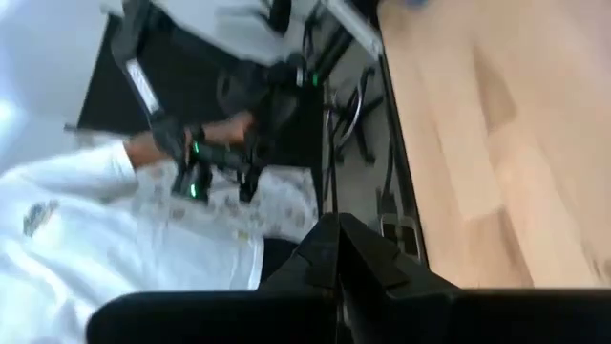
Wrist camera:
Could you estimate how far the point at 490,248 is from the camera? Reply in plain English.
The range from the camera to the point at 490,248 is 261 millimetres.

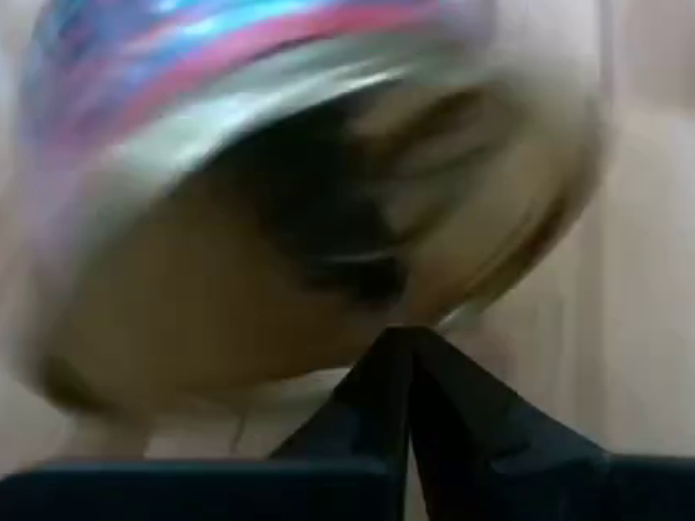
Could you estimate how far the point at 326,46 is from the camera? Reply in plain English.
The range from the camera to the point at 326,46 is 77 millimetres.

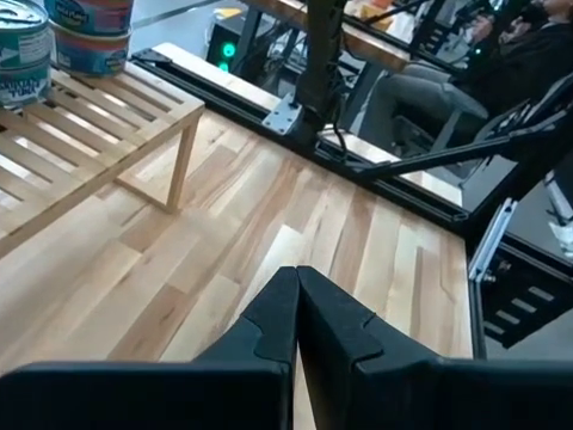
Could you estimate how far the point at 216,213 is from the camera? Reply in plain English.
The range from the camera to the point at 216,213 is 562 millimetres.

